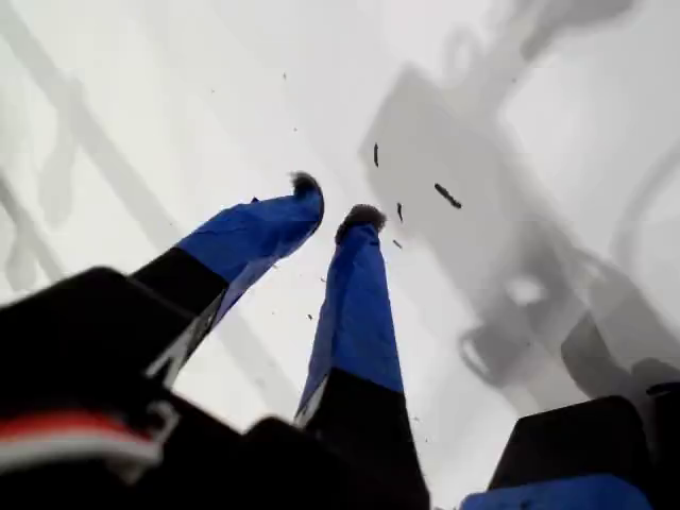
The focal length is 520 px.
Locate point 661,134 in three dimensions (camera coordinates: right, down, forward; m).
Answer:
(0.117, -0.044, 0.189)

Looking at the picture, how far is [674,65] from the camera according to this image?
0.596ft

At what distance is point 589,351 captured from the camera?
0.223 meters

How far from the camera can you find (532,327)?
0.234 m

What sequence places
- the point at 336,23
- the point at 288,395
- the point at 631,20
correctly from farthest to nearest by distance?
the point at 288,395
the point at 336,23
the point at 631,20

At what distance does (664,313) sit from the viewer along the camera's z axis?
0.667ft

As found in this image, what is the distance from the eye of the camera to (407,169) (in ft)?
0.811

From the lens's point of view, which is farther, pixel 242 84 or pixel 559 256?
pixel 242 84

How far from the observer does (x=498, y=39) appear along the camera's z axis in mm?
210

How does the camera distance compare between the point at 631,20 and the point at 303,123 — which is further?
the point at 303,123

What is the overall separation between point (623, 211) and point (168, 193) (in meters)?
0.265

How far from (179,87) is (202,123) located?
27mm

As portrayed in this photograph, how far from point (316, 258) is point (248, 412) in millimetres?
135

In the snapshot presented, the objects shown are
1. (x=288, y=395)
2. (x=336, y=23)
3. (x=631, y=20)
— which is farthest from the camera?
(x=288, y=395)

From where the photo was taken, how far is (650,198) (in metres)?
0.196

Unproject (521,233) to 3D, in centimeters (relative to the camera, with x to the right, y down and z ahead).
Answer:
(7.9, -1.0, 22.5)

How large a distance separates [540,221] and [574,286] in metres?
0.030

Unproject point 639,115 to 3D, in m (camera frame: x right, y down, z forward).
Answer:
(0.110, -0.051, 0.191)

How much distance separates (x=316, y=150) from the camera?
10.78 inches

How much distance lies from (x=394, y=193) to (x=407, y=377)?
0.100 metres

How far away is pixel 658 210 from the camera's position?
7.71 inches

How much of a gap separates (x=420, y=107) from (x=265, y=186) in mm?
105

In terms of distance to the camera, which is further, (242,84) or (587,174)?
(242,84)
